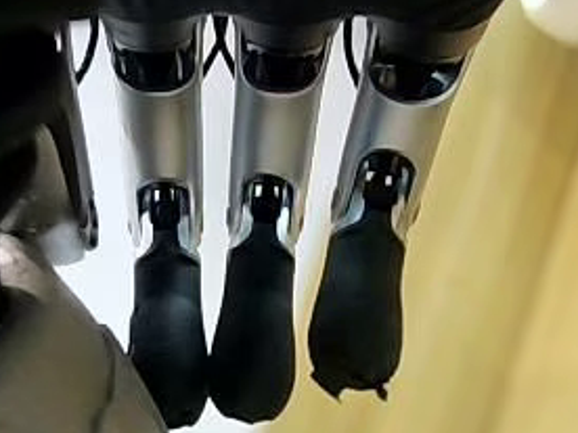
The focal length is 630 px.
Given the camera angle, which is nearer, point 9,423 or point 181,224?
point 9,423

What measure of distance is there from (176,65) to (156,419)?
62 millimetres

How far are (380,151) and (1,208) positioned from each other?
0.079 metres

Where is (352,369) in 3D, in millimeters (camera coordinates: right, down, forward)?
(12, 28, 117)

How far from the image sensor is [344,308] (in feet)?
0.395

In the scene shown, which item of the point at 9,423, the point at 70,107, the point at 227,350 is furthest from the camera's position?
the point at 227,350

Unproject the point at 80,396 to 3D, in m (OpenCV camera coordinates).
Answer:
(-0.024, 0.021, 0.071)

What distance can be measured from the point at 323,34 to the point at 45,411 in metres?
0.072

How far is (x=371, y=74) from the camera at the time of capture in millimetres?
114

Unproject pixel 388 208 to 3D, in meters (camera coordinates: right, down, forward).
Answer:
(0.019, -0.002, 0.129)

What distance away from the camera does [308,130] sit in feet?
0.410

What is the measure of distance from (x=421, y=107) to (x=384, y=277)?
3.2 centimetres

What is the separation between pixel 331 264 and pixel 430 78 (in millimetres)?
39

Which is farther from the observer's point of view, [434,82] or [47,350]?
[434,82]

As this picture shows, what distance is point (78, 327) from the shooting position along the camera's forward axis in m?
0.076

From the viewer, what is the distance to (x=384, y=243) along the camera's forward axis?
12.7 centimetres

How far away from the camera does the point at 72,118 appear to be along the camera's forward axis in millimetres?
98

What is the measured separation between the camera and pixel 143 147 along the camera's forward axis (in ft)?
0.413

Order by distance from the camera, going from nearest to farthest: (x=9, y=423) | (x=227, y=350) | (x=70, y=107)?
(x=9, y=423) < (x=70, y=107) < (x=227, y=350)

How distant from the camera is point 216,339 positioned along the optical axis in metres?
0.128

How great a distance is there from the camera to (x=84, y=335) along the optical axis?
0.249 feet

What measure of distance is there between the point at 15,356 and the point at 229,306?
0.067 metres

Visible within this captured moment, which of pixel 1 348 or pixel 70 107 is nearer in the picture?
pixel 1 348
